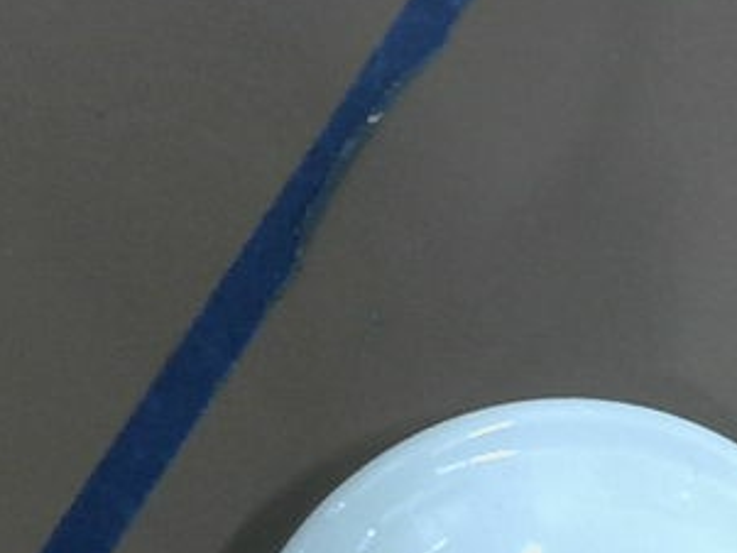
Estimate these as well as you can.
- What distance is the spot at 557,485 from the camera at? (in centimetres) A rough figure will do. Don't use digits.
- Eighteen centimetres.
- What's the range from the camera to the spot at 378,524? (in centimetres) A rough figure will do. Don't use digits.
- Eighteen centimetres.
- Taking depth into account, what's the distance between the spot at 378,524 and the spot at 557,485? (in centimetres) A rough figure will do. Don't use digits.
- Three centimetres.
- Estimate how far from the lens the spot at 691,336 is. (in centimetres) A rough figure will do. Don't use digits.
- Nineteen centimetres.
